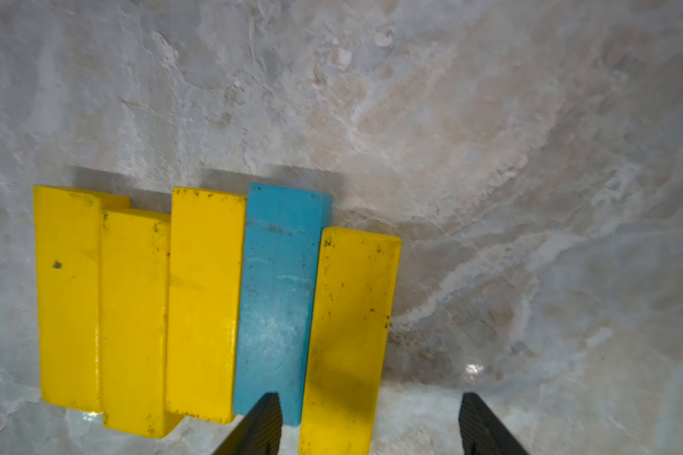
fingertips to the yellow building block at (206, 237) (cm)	8.5
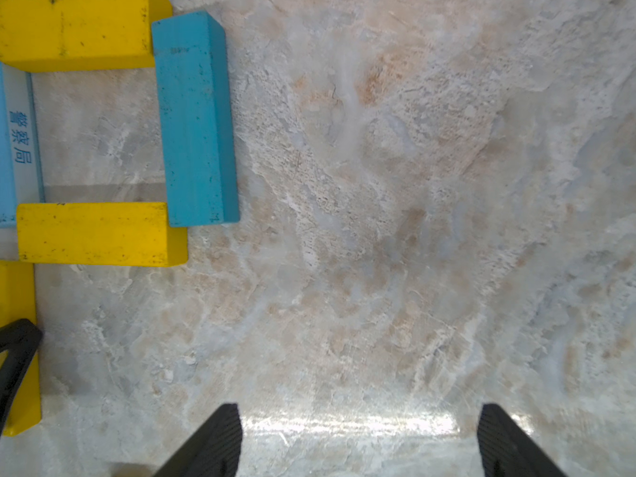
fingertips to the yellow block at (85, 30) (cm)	20.8
